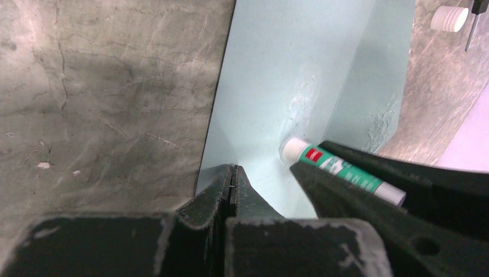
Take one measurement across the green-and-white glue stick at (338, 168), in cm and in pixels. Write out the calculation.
Real size ≈ 7.6 cm
Opposite edges: (284, 146), (404, 195)
Size in pixels = sqrt((404 - 284)^2 + (195 - 146)^2) = 130 px
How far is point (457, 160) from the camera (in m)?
0.618
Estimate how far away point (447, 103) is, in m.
0.401
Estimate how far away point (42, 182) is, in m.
0.094
